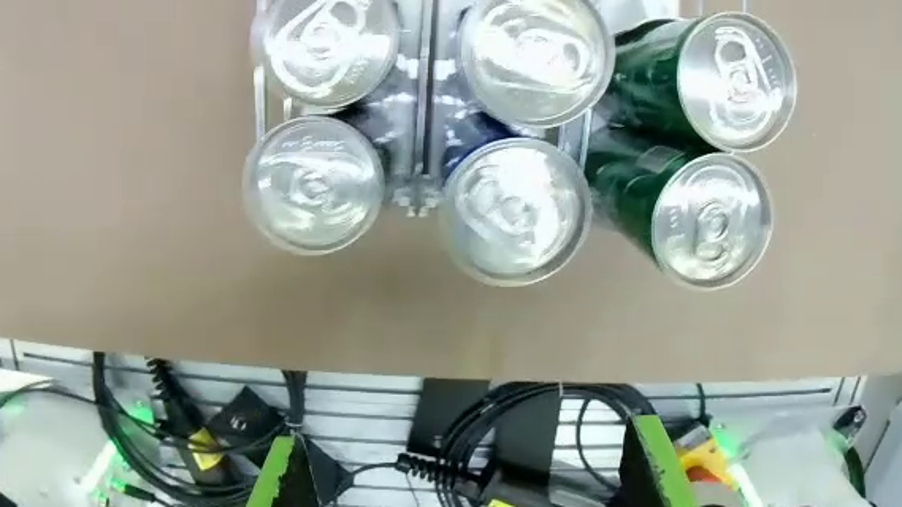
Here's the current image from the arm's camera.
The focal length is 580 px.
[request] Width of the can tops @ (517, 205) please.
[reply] Around 2.0 inches, I'd say.
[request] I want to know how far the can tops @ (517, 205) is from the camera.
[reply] Somewhere near 7.5 inches.
